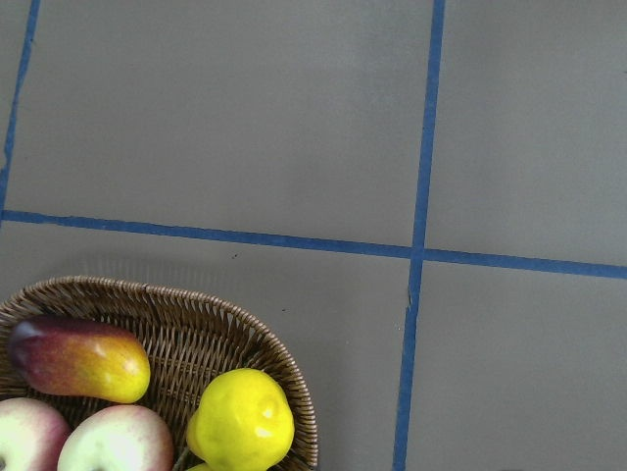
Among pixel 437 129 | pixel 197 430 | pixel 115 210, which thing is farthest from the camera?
pixel 115 210

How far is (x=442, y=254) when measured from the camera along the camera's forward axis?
38.3 centimetres

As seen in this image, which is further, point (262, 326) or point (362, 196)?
point (362, 196)

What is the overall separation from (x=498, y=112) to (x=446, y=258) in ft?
0.437

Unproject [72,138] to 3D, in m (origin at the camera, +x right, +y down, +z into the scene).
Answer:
(-0.234, -0.092, 0.436)

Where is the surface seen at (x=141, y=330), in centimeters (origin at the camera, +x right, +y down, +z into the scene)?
(-15.2, 8.4, 39.7)

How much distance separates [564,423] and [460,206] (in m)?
0.191

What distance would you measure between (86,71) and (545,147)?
42.9 cm

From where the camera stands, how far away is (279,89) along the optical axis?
41.4 cm

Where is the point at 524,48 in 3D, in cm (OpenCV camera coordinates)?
(18.1, -16.0, 39.0)

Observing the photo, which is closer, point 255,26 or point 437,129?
point 437,129

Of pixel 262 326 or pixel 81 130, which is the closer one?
pixel 262 326

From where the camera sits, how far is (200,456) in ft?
1.075

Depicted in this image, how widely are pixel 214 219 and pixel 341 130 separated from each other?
140 mm

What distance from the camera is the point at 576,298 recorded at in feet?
1.203

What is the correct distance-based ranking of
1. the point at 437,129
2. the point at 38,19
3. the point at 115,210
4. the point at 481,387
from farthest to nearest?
the point at 38,19
the point at 115,210
the point at 437,129
the point at 481,387

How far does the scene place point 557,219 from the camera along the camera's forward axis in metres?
0.374

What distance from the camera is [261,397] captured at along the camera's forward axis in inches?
12.96

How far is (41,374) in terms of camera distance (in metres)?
0.347

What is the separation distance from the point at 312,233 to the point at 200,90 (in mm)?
171

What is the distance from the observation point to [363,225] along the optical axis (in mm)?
393

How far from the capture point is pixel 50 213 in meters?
0.431

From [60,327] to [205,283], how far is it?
0.386 feet
